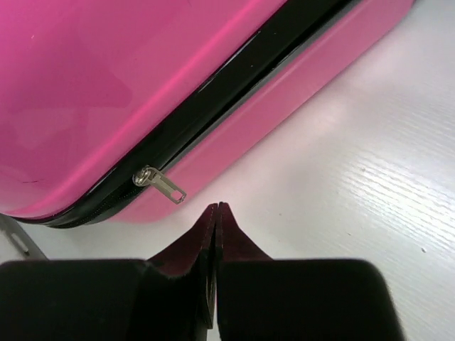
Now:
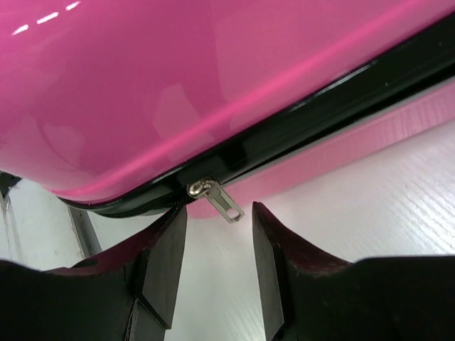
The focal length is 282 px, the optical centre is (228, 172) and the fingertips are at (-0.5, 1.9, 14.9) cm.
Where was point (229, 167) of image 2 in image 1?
[160, 152]
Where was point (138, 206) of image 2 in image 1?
[98, 204]
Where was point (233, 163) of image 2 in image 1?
[162, 147]
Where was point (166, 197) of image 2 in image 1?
[119, 190]
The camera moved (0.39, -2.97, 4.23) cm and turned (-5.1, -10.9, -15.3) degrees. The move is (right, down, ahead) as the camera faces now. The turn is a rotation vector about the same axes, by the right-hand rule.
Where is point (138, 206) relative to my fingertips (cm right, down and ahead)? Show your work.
Match in image 1: (98, 204)
Lens distortion: small
Without the rotation = (98, 204) rotated by (5.1, 10.9, 15.3) degrees = (158, 152)
Disparity in y = 152 - 206 = -54 px
Pixels from centre = 152 - 172 = -20 px
Depth = (focal length · move down - pixels from centre · move ahead) / disparity = (282 · (-2.97) - (-20) · 4.23) / (-54) = (-837.54 - (-84.6)) / (-54) = -752.94 / (-54) = 13.9 cm
Right of the camera = (x - centre x) · depth / focal length = (138 - 228) · 13.9 / 282 = -4.4 cm
Down from the camera = (y - centre y) · depth / focal length = (206 - 172) · 13.9 / 282 = 1.7 cm
Offset = (right, down, depth) - fingertips = (-4.4, 1.7, 13.9) - (-0.5, 1.9, 14.9) = (-3.9, -0.2, -1.0) cm
Is that point where the fingertips would close? maybe
